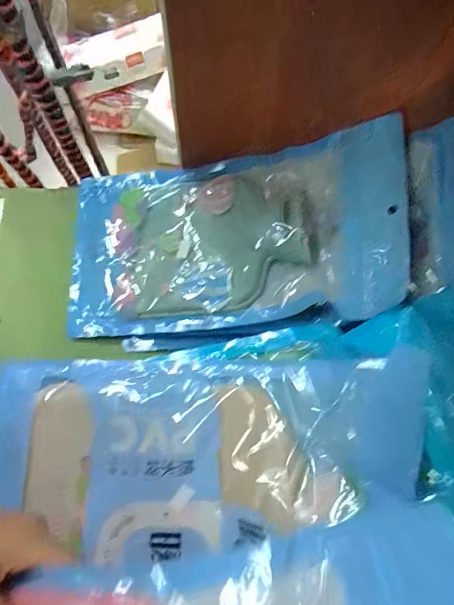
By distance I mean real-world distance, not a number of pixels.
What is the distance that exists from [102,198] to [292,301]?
9.78 inches

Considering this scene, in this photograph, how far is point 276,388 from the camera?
327mm

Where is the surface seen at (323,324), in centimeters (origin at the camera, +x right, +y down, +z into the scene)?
(8.0, 1.9, 34.7)

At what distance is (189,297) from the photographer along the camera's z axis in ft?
1.332

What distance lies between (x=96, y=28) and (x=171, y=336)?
1.396m

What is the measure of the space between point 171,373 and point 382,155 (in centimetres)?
27.0

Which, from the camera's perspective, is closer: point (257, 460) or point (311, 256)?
point (257, 460)

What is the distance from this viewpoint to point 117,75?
124.6 centimetres

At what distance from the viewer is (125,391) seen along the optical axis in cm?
35.0

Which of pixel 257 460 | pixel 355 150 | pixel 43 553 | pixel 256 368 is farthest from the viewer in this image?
pixel 355 150

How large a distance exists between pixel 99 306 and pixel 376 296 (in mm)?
266

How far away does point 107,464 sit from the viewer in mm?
335

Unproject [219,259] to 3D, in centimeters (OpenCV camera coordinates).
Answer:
(-0.7, -4.2, 41.0)

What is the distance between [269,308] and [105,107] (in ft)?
4.028

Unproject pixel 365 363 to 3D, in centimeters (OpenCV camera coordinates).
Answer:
(10.3, 4.6, 30.9)

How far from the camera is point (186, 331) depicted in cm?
40.1

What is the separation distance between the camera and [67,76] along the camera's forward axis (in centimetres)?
40.5

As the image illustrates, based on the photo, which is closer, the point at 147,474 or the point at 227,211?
the point at 147,474

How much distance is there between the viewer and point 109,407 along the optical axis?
1.141 ft

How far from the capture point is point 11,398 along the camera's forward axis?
0.360 m

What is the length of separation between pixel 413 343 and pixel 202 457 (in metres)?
0.186

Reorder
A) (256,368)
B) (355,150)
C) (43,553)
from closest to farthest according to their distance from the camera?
1. (43,553)
2. (256,368)
3. (355,150)

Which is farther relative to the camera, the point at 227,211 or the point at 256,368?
the point at 227,211
